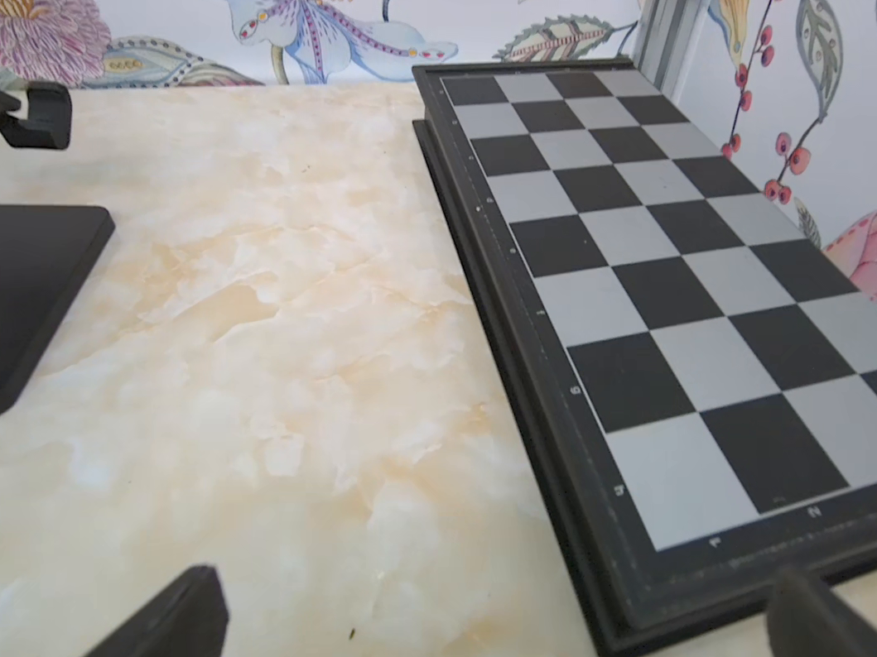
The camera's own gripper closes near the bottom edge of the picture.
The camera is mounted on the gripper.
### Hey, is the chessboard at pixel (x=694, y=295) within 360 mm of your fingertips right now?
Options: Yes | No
Yes

